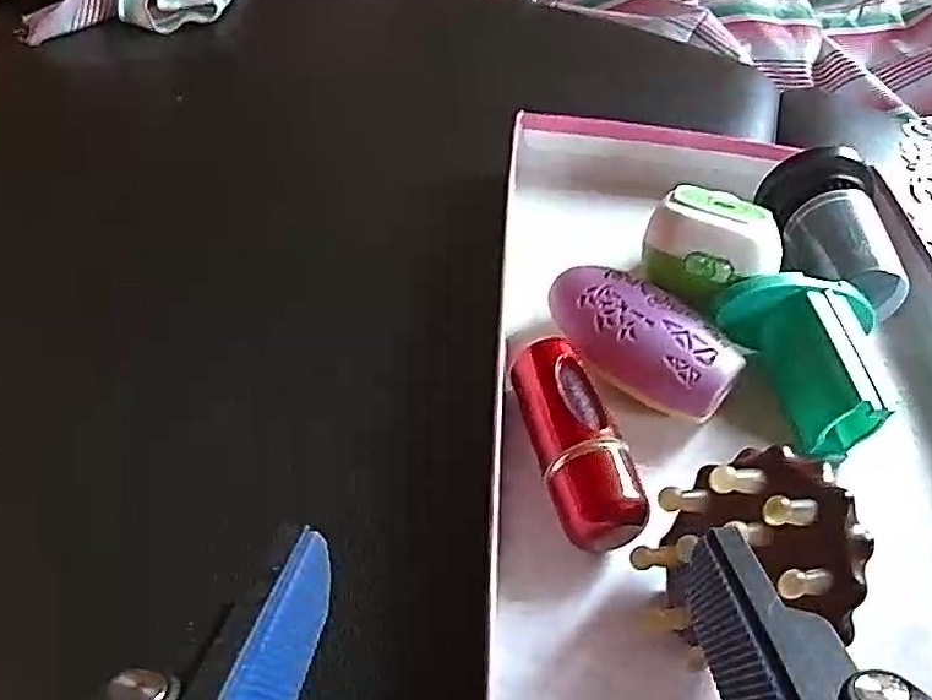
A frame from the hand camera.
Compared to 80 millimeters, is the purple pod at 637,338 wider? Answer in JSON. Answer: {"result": false}
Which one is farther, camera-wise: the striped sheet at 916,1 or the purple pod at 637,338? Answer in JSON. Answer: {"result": "striped sheet"}
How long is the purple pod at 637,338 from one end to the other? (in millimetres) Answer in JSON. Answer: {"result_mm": 72}
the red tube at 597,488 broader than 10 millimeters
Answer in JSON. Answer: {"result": true}
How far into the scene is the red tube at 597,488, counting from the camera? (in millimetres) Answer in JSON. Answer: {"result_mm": 210}
